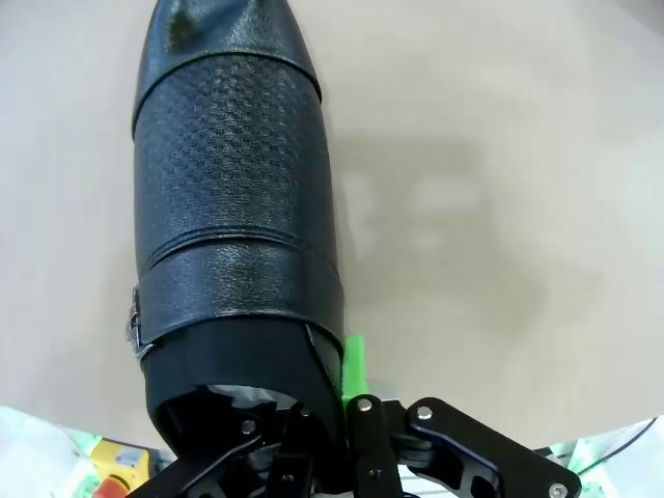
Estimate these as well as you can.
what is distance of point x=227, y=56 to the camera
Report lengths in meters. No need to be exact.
Around 0.12 m
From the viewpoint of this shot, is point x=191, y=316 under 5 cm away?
No
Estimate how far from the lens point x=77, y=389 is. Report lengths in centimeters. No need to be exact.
Around 21 cm
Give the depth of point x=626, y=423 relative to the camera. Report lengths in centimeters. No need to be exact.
Around 20 cm
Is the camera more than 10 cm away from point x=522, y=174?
Yes
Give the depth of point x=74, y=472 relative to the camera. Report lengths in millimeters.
Around 350 mm
